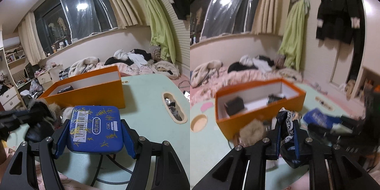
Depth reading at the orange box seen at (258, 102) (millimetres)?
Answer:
295 millimeters.
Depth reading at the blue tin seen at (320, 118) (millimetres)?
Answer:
178 millimeters.
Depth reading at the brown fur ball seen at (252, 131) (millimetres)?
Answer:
145 millimeters.
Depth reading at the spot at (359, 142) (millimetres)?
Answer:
85 millimeters.
